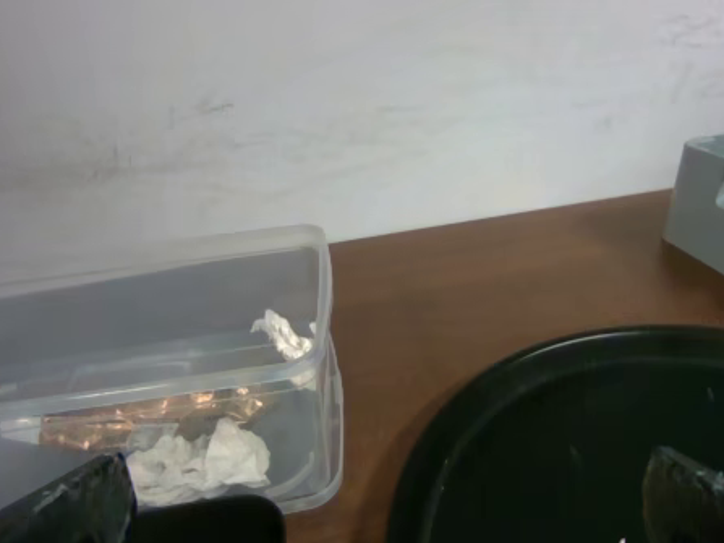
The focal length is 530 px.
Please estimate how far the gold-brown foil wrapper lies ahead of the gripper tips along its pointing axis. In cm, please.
Roughly 18.9cm ahead of the tips.
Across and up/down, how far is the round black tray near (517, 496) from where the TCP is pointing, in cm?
Shift 7.1cm to the right and 16.0cm down.
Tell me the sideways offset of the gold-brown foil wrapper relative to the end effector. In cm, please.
19.0cm to the left or so.
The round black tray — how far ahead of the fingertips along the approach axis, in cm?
About 14.3cm.
